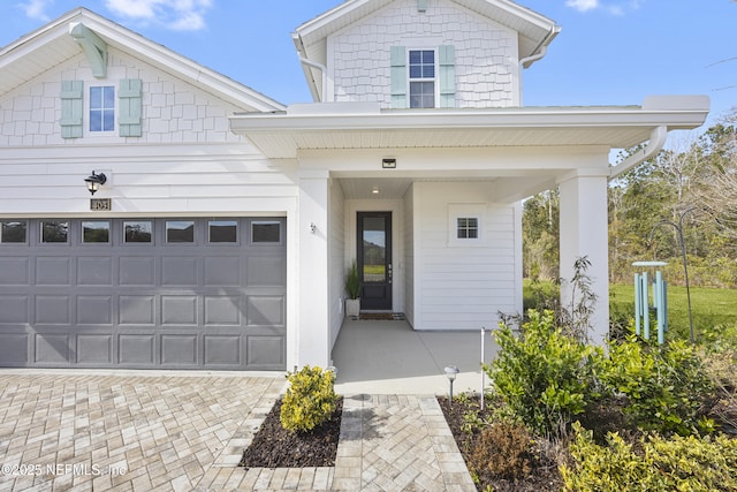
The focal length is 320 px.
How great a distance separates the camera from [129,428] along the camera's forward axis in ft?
10.5

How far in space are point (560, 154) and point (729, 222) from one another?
3.43 meters

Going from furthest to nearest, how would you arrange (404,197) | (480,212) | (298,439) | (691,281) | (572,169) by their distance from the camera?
(691,281) > (404,197) > (480,212) > (572,169) > (298,439)

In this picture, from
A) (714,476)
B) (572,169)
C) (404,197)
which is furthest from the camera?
(404,197)

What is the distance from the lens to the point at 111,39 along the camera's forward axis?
4.30m

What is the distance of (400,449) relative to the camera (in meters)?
2.76

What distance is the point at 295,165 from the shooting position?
4445mm

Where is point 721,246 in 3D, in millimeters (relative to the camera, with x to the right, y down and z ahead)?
(7032, 0, 6305)

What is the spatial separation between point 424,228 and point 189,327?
460 centimetres

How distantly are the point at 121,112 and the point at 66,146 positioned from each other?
0.92 metres

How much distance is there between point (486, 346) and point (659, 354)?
2.89 metres

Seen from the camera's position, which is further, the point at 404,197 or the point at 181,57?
the point at 404,197

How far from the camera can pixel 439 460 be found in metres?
2.62

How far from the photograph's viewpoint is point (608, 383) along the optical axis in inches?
111

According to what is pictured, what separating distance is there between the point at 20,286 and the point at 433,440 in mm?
6117

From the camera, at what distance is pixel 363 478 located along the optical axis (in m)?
2.43

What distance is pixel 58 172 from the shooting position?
14.8ft

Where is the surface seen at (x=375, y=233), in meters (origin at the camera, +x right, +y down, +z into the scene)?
(0.20, -0.34, 8.44)

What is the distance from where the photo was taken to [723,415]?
302cm

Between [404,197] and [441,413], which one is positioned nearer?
[441,413]

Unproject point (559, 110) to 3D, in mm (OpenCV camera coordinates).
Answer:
(2068, -1474, 3434)

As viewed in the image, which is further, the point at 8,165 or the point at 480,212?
the point at 480,212

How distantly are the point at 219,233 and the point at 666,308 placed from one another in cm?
568
